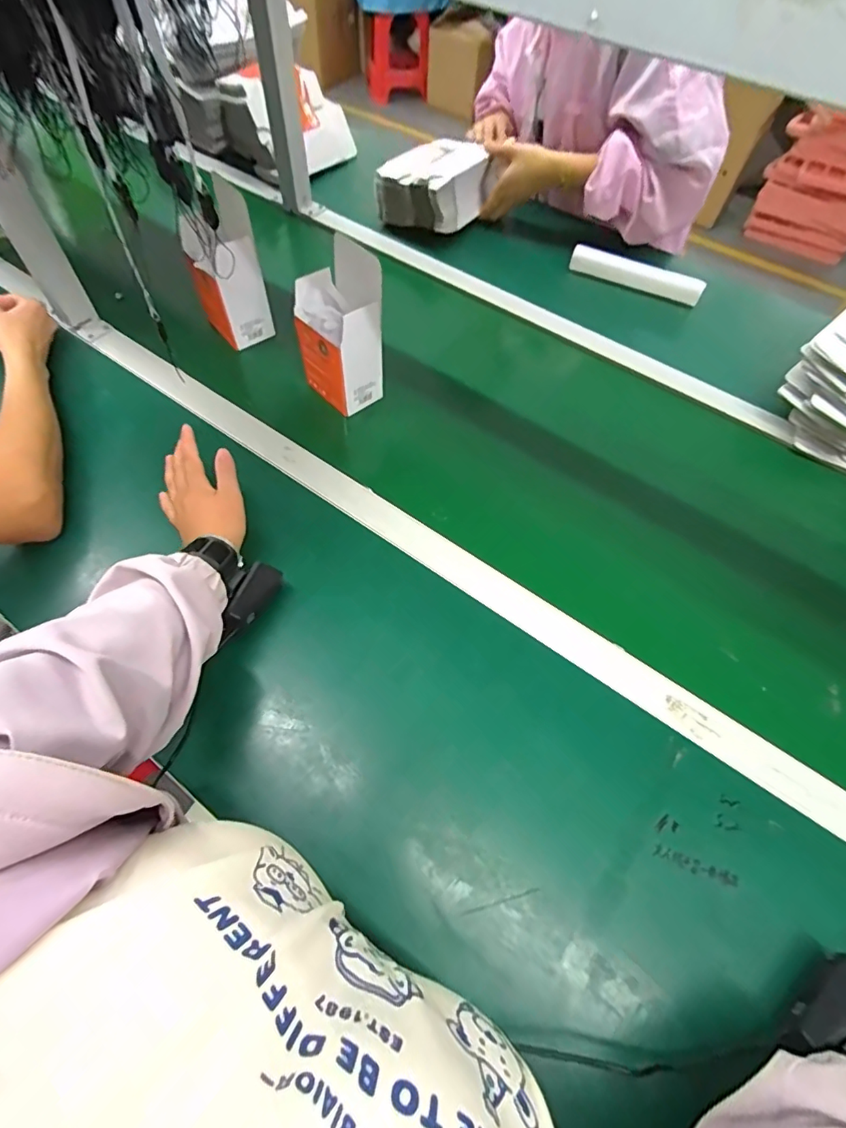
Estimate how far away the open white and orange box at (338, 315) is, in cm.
60.5
